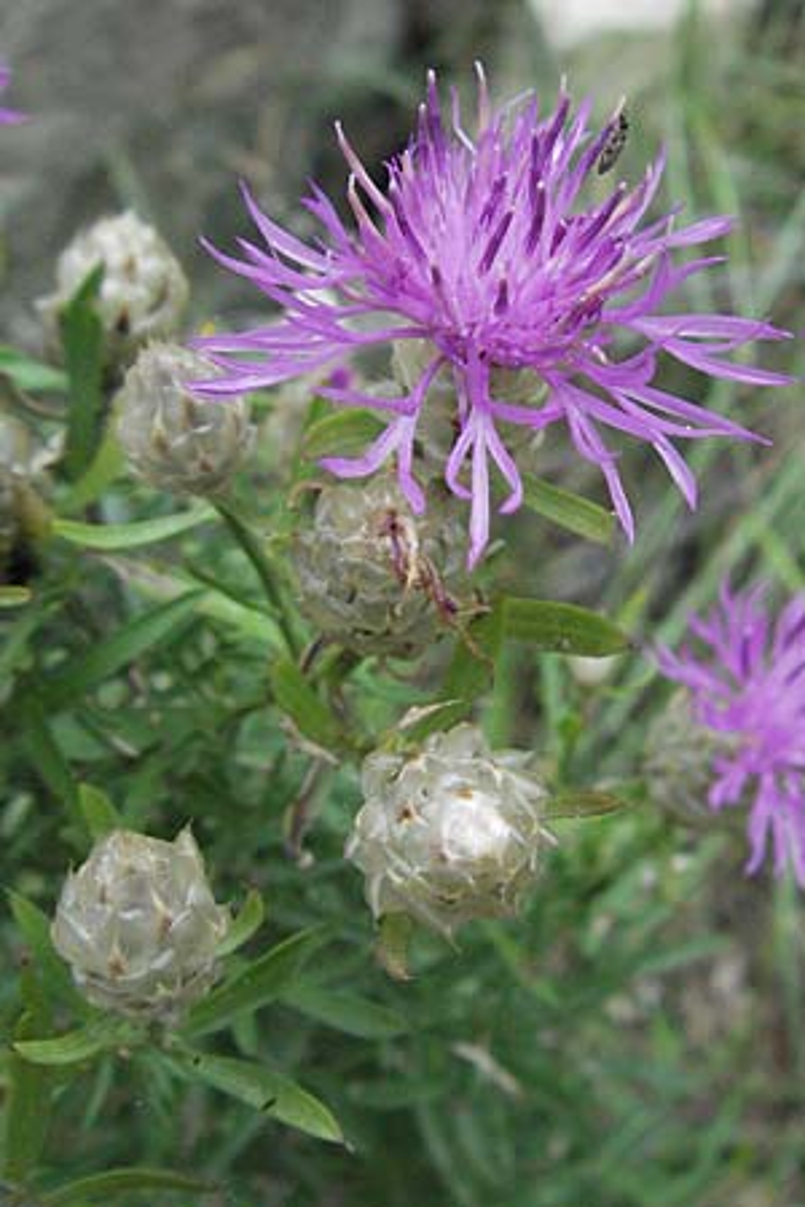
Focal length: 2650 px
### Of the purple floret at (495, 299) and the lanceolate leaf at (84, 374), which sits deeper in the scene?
the lanceolate leaf

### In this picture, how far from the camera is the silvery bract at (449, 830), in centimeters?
~20.4 centimetres

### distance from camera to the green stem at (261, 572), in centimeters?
~23.7 centimetres

